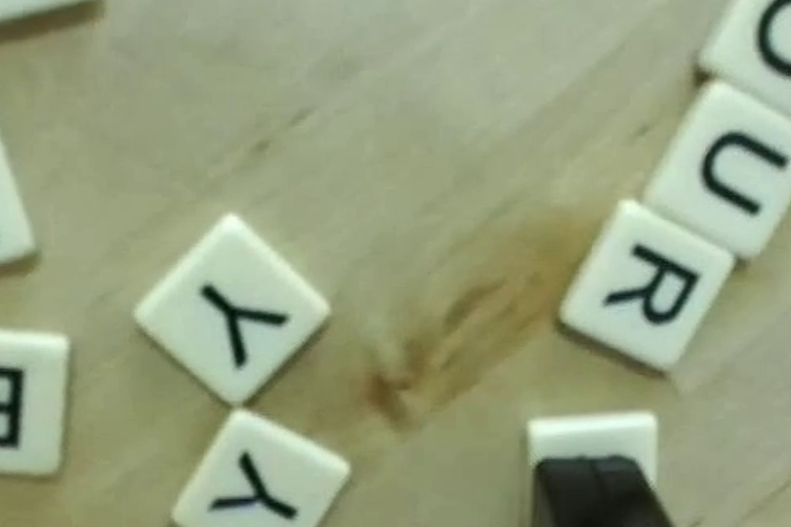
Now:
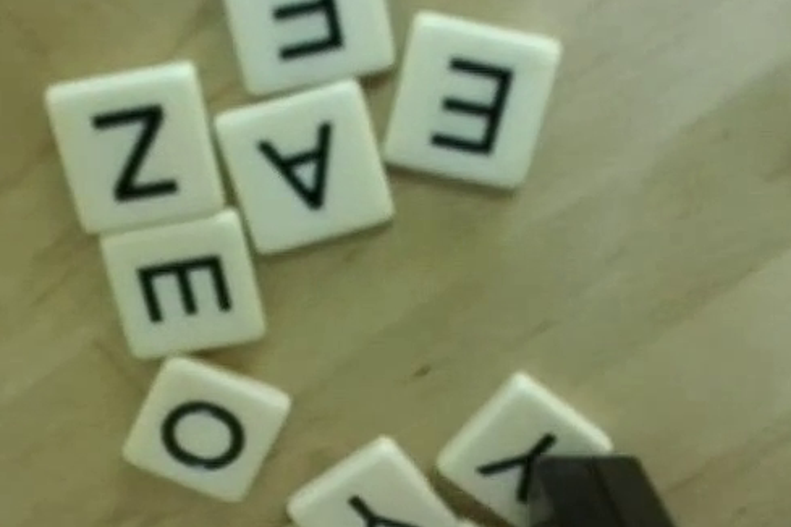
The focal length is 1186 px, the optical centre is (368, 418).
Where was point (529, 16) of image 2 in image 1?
[34, 318]
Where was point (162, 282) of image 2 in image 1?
out of view
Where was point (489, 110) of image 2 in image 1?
[7, 407]
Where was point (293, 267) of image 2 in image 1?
out of view
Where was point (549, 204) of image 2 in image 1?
[96, 482]
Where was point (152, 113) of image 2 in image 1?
out of view
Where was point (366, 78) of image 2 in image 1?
out of view
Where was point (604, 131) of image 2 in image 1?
[135, 410]
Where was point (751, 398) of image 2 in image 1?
out of view
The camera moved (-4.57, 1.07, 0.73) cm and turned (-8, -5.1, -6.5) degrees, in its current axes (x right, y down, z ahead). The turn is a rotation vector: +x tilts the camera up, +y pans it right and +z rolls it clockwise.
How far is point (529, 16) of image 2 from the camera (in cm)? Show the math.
In image 1: (34, 318)
Lens distortion: small
With the camera's turn undone = (34, 318) rotated by (8, 5.1, 6.5) degrees = (162, 120)
Parallax in x = 162 - 529 = -367 px
Pixels from centre = 162 - 368 = -206 px
Depth = (focal length * move right - pixels from centre * move ahead) / parallax = (1186 * (-4.57) - (-206) * 0.73) / (-367) = (-5420.02 - (-150.38)) / (-367) = -5269.64 / (-367) = 14.4 cm
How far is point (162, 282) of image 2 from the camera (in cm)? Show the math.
In image 1: out of view, so can't triangulate
Depth by eye ≈ 15.6 cm
